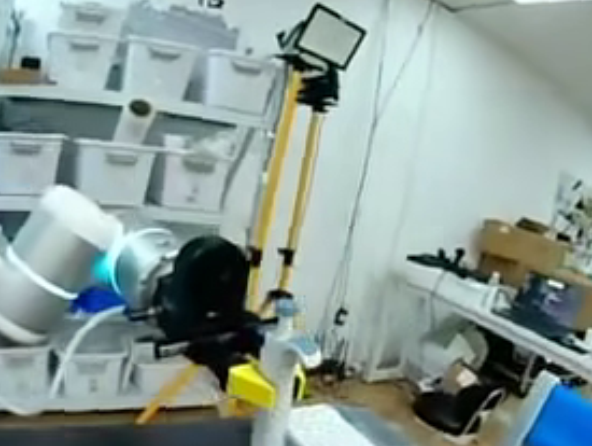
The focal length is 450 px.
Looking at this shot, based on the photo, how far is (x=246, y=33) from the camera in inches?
89.40

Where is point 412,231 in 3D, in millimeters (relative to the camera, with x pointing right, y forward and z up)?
(789, 3036, -42)

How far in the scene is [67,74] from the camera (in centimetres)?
152.2

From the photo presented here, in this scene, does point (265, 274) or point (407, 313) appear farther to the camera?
point (407, 313)

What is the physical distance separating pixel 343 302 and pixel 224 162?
1.400 metres

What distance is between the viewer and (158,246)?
19.20 inches

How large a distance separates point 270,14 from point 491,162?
2037mm

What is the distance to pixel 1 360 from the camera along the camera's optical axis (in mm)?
1494

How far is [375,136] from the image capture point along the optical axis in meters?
2.760

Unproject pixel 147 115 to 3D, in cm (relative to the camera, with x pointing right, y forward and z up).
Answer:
(-49.1, 145.7, 37.9)

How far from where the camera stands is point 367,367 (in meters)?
2.831

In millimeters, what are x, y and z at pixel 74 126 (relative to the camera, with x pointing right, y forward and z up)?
(-982, 1857, 477)

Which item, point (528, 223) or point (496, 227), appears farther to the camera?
point (528, 223)

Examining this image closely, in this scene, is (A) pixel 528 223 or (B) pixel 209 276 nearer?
(B) pixel 209 276

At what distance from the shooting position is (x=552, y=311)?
6.490 feet

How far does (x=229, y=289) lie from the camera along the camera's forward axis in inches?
16.01

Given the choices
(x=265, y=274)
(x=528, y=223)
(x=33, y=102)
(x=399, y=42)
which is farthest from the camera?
(x=528, y=223)

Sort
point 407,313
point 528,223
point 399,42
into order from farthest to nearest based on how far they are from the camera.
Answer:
point 528,223, point 407,313, point 399,42

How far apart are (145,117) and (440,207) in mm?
2275

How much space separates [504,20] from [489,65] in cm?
44.3

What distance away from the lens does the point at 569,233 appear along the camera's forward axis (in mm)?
4105

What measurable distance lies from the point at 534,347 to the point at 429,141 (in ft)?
5.390

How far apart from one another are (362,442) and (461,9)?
3.131 metres
